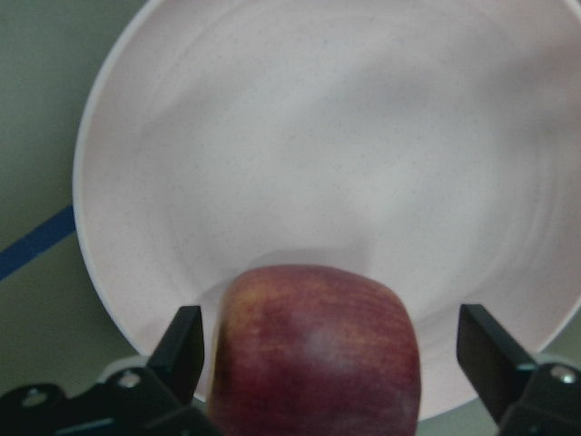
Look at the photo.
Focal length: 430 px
### In terms of depth, which comes first from the camera: the point at column 526, row 29 or the point at column 271, row 189? Reply in plain English.
The closer one is the point at column 526, row 29.

### Of the point at column 562, row 20 and the point at column 543, row 366, which lies nearer to the camera? Reply in plain English.
Pretty sure it's the point at column 543, row 366.

### Checking: how far is the point at column 120, row 320 from my camera right now? Reply in plain English.
Approximately 151 millimetres.

